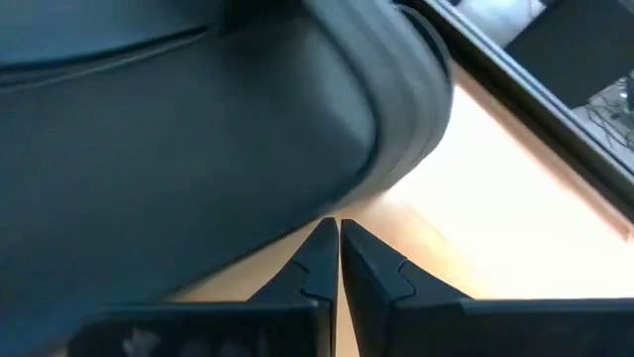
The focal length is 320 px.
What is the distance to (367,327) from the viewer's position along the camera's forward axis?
0.254ft

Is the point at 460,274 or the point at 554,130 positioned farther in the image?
the point at 554,130

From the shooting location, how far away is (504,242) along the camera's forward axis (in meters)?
0.172

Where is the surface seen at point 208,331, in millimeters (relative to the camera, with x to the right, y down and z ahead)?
(-12, 17, 35)

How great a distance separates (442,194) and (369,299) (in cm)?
11.4

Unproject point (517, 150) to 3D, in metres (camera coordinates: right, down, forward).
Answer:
(0.136, -0.019, 0.215)

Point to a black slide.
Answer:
(367, 188)

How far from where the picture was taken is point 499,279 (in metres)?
0.158

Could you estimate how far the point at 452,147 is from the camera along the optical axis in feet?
0.631

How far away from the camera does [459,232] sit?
0.536ft

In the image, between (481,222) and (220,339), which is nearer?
(220,339)

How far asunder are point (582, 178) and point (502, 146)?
0.072m

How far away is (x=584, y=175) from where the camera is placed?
0.747ft

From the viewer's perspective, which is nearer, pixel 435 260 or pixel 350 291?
pixel 350 291

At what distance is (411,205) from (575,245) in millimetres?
115

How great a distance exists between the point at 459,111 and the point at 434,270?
114 mm

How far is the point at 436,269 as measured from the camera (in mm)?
148

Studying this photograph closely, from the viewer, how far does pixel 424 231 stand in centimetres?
15.6
